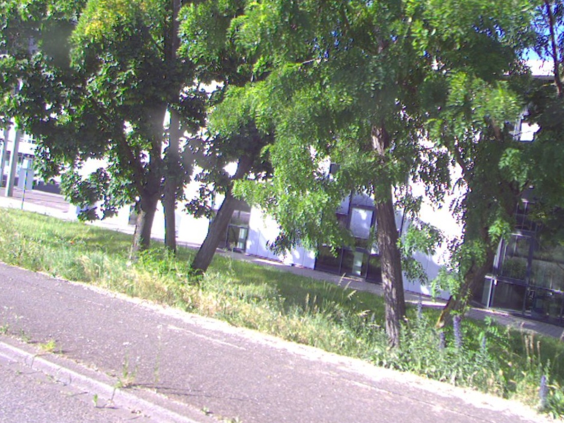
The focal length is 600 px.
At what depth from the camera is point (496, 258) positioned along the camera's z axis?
804cm

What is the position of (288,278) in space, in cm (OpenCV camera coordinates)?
(23, 219, 2023)

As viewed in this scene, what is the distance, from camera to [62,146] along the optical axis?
1055cm

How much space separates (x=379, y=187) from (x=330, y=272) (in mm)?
16598

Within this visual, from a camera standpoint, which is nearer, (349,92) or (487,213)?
(349,92)

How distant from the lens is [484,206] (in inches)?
279

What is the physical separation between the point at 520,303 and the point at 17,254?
19.4 metres

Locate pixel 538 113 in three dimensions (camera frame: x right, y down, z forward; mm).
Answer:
(3156, -1165, 7207)

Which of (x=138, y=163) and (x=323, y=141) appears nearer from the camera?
(x=323, y=141)

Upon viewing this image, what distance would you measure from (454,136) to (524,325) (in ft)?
49.6

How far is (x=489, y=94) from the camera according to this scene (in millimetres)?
4432

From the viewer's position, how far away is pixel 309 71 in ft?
21.2

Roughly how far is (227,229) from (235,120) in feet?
14.9

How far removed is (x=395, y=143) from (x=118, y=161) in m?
6.48

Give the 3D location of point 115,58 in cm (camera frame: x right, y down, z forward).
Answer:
(-256, -228, 947)

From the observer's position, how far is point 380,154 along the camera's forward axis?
825cm

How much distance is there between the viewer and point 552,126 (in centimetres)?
666

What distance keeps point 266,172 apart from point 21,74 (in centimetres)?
432

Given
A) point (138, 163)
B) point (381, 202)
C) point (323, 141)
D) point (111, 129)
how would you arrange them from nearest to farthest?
point (323, 141) → point (381, 202) → point (111, 129) → point (138, 163)

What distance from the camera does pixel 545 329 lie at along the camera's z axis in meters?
17.9

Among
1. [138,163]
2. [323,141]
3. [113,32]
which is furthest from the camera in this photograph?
[138,163]

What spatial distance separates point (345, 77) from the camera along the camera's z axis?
5.27 meters

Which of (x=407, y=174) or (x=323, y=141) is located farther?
(x=407, y=174)
